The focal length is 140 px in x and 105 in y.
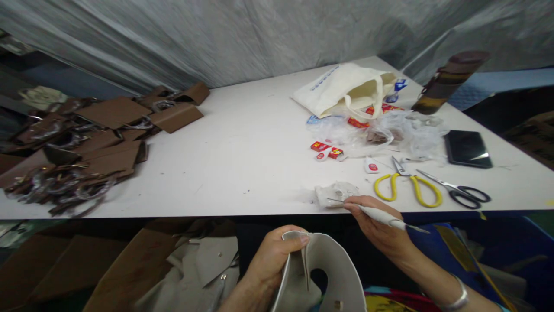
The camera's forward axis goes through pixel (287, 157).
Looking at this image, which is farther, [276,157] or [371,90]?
[371,90]

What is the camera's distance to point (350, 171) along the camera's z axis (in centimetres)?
40.5

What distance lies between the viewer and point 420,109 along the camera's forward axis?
0.497 m

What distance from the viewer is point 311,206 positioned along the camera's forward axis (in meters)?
0.363

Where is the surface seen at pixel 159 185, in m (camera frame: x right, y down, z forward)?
(-0.487, 0.142, 0.521)

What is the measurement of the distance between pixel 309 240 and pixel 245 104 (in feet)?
2.919

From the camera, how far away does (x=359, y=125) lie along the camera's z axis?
1.627 feet

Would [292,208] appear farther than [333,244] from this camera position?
Yes

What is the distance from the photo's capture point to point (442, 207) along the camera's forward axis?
0.306 meters

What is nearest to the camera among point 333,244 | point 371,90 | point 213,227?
point 333,244

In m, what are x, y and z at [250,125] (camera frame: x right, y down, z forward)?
(-0.176, -0.202, 0.652)

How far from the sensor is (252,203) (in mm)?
401

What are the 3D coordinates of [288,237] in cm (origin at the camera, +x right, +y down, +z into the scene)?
(0.2, 22.1, 28.4)

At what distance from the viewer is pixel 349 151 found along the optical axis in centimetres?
44.2

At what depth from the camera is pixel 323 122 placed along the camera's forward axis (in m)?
0.533

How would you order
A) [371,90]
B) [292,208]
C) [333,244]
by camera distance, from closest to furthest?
[333,244] → [292,208] → [371,90]

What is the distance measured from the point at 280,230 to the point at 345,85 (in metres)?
0.689

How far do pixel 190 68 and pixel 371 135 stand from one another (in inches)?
52.57

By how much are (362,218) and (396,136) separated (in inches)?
13.96

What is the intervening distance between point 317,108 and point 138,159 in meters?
0.857

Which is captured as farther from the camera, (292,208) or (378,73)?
(378,73)

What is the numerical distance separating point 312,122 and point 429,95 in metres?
0.390

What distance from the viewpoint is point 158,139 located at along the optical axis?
757 mm
